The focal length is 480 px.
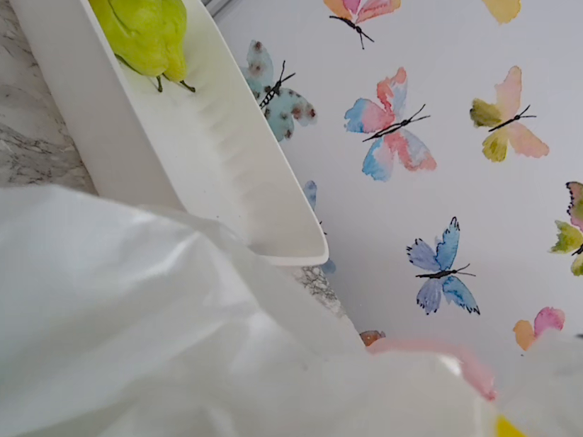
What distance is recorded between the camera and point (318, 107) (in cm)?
76.2

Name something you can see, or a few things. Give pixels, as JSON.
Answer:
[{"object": "bag", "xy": [105, 358]}]

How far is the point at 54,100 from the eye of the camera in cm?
39.1

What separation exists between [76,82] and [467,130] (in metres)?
0.516

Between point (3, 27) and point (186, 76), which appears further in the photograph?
point (186, 76)

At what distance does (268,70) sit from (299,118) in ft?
0.281

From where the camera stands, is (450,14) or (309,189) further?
(309,189)

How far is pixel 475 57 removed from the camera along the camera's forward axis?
2.220 ft

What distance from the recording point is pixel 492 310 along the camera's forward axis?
26.93 inches

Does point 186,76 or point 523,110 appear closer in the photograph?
point 186,76

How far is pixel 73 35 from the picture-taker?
0.368 meters

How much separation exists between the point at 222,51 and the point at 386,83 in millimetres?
253

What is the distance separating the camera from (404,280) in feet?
2.392

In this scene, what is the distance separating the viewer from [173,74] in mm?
584

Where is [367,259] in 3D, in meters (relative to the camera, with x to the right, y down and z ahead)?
(0.125, 0.064, 0.748)

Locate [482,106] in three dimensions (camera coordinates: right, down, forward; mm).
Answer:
(278, -149, 677)

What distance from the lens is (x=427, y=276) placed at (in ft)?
2.351

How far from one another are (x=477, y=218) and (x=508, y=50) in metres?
0.222
